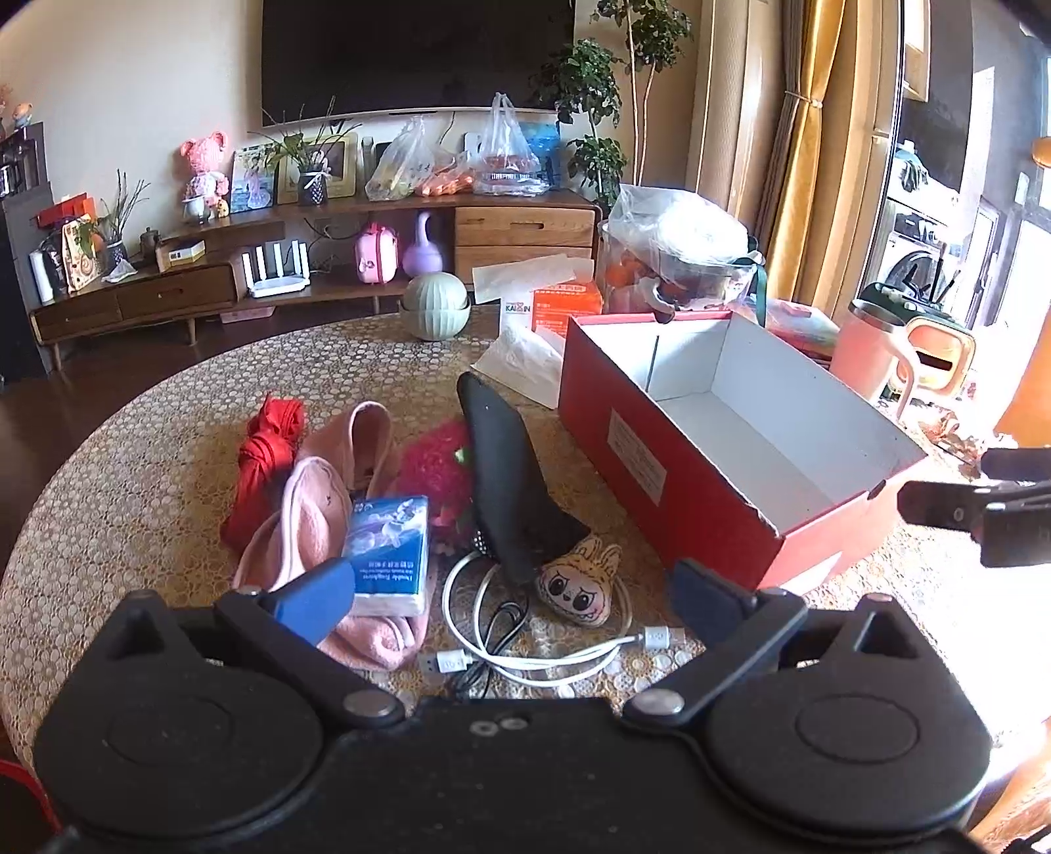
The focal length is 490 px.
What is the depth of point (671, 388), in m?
0.506
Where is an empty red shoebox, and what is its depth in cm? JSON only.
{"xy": [684, 459], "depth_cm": 29.2}
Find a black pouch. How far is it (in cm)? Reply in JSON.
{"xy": [506, 485], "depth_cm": 30.9}
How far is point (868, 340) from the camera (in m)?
0.481
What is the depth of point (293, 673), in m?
0.063
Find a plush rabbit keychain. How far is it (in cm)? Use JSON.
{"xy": [579, 582], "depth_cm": 29.1}
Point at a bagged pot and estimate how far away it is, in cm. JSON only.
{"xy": [677, 255], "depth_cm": 50.1}
